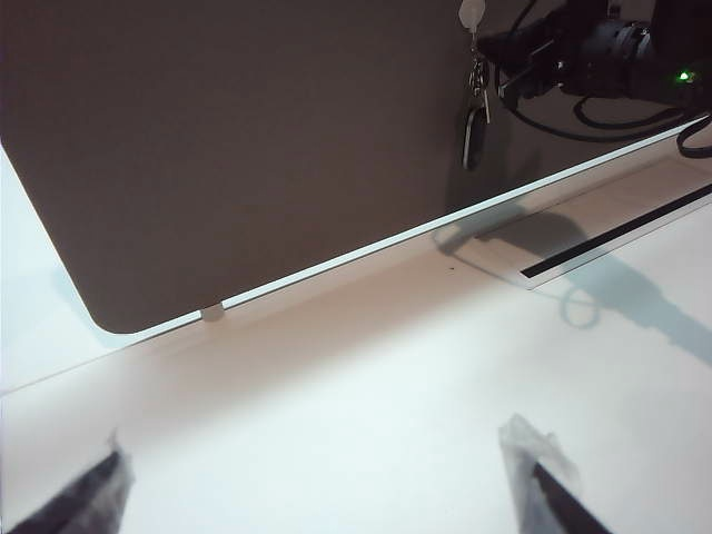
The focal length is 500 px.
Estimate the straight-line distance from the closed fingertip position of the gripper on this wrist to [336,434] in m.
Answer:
0.343

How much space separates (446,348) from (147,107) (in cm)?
33.5

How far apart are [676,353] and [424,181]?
0.307m

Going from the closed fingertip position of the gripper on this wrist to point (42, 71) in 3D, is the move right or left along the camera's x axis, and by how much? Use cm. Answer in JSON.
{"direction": "left", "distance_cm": 21.3}

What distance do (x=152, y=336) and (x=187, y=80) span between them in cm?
26.5

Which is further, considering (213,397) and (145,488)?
(213,397)

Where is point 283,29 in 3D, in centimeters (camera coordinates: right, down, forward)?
(-6.7, -19.5, 41.4)

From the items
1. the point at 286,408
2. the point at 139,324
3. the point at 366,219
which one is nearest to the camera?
the point at 286,408

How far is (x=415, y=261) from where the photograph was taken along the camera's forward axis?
600 millimetres

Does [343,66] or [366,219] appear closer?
[343,66]

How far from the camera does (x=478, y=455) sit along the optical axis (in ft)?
1.315

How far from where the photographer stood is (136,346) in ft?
1.690

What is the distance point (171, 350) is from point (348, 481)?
0.230 metres

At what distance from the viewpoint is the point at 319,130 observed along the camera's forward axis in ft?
1.577

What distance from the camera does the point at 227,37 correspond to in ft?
1.298

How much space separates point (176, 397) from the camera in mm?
461

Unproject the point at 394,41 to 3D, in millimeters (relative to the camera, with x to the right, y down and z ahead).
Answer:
(27, -211, 472)

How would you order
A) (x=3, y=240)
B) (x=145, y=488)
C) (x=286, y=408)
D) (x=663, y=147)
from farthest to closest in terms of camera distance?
(x=663, y=147), (x=3, y=240), (x=286, y=408), (x=145, y=488)

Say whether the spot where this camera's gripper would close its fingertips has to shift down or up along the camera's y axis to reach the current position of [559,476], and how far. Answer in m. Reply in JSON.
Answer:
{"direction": "down", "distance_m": 0.120}

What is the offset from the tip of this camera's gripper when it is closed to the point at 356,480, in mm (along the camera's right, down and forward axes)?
(2, 125, 295)

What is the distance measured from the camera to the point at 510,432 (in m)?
0.416

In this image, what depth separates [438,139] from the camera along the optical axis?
562 millimetres

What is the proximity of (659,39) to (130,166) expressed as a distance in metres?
0.409

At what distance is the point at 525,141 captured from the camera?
0.635 meters

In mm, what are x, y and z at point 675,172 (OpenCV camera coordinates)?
(450, -138, 736)

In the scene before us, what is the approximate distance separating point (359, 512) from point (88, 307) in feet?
0.989

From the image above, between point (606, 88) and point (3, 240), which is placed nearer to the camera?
point (606, 88)
